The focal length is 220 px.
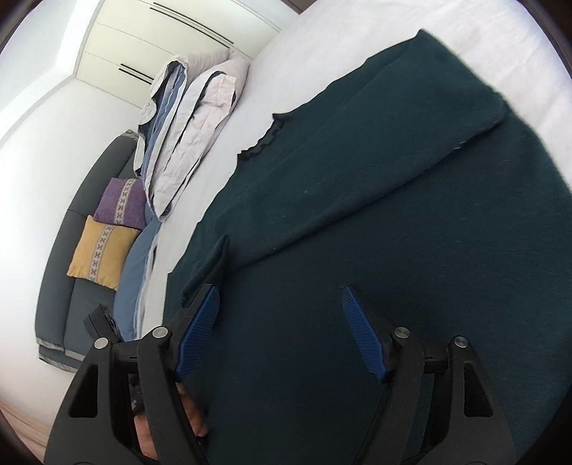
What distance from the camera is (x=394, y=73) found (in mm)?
151

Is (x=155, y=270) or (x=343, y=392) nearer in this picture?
(x=343, y=392)

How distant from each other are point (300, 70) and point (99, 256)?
138.3 centimetres

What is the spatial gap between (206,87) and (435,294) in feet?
2.560

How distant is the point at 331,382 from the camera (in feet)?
0.382

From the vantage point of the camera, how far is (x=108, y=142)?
1633 mm

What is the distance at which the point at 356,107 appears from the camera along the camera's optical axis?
0.178m

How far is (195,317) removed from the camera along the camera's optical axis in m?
0.082

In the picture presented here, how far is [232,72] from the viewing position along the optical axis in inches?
25.68

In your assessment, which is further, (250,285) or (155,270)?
(155,270)

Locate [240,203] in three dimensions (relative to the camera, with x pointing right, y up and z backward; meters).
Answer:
(-0.052, 0.038, -0.286)

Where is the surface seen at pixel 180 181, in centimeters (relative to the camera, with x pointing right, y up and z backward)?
(-38.9, 19.9, -78.9)

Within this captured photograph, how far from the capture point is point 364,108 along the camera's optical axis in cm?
17.1

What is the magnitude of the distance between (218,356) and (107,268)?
123.8cm

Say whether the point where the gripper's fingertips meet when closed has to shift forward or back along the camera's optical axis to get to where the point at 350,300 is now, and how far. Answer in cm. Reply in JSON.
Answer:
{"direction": "back", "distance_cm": 3.1}

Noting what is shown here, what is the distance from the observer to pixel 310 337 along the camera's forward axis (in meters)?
0.142

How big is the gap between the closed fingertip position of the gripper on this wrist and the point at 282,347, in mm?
60

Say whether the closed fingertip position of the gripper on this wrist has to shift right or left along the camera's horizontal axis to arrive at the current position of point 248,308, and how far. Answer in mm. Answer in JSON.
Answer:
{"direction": "left", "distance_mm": 33}

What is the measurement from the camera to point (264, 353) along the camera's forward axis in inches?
6.61

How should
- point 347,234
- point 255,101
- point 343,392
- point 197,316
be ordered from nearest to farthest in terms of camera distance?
point 197,316, point 343,392, point 347,234, point 255,101

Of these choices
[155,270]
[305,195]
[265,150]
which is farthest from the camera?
[155,270]

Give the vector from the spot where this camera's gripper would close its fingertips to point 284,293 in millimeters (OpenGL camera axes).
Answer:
(2, -13, -48)

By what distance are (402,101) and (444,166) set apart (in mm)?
75

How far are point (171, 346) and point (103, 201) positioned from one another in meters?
1.671

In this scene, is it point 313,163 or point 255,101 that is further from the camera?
point 255,101

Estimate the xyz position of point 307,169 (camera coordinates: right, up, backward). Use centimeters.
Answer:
(2.6, 6.0, -20.6)

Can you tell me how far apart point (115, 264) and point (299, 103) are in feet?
4.242
